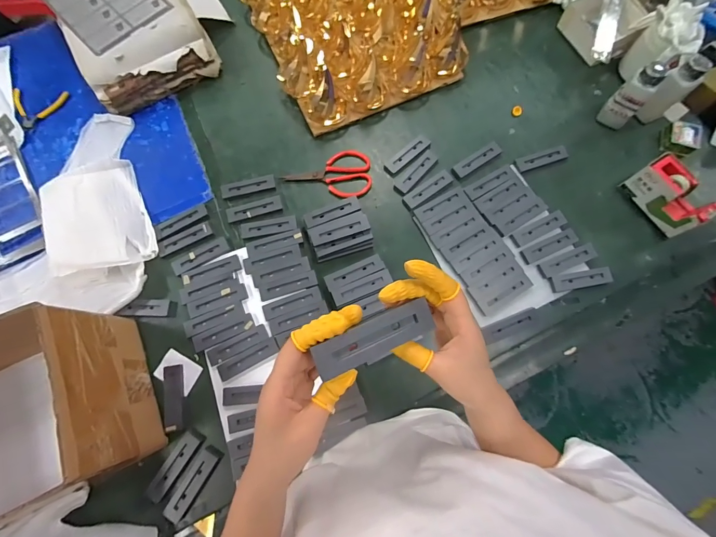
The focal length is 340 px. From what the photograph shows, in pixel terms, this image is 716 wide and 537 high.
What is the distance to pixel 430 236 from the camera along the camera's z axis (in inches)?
25.86

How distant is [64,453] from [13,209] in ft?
1.919

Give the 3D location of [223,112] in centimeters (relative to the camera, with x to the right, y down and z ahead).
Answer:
(-29.6, -34.1, 75.2)

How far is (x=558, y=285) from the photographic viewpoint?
2.066 ft

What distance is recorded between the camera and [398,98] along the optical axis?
74.3 cm

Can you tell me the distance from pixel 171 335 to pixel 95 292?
156mm

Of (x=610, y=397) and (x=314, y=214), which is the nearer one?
(x=314, y=214)

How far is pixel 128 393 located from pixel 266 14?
79.8 centimetres

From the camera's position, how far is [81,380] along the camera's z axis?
1.495 feet

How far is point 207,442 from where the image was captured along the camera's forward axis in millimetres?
574

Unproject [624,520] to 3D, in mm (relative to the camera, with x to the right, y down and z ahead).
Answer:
(184, 174, 237)

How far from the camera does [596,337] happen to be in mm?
643

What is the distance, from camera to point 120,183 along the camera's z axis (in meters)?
0.698

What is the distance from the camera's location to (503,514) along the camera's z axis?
254 millimetres

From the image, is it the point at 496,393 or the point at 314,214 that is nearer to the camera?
the point at 496,393

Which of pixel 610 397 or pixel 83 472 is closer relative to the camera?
pixel 83 472

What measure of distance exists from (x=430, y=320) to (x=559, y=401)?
1.290 m

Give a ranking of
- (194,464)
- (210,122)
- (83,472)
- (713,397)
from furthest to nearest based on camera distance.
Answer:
1. (713,397)
2. (210,122)
3. (194,464)
4. (83,472)

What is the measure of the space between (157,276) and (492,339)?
0.631 meters

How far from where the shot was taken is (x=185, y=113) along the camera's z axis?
752mm

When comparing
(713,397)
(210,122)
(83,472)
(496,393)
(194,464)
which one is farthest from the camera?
(713,397)

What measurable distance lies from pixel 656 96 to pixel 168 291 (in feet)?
3.240

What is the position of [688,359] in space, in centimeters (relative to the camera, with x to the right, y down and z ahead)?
(126.3, 34.8, 131.0)
